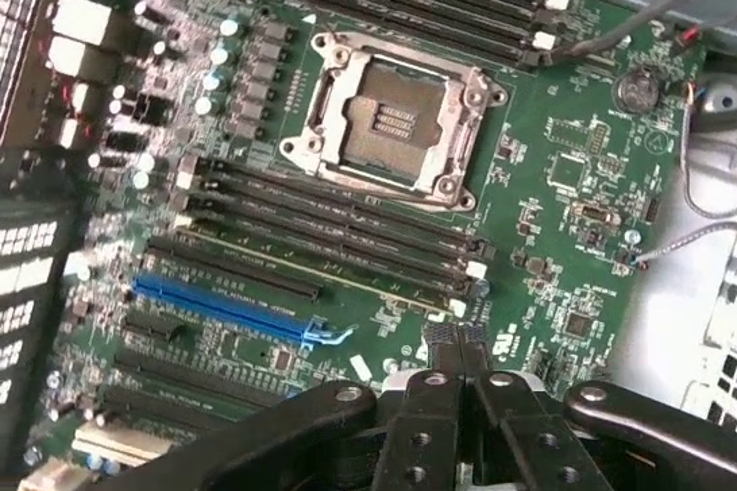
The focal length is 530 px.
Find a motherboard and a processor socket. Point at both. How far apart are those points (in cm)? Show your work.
Motherboard: at (340, 147), depth ~ 26.8 cm
Processor socket: at (394, 116), depth ~ 27.0 cm
Offset across the image ~ 3.1 cm
Depth offset = 27.0 - 26.8 = 0.2 cm
Straight-line distance = sqrt(offset across the image**2 + depth offset**2) = sqrt(3.1**2 + 0.2**2) = 3.1 cm
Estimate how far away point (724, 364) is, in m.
0.282
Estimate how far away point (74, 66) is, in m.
0.244
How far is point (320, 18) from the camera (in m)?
0.269
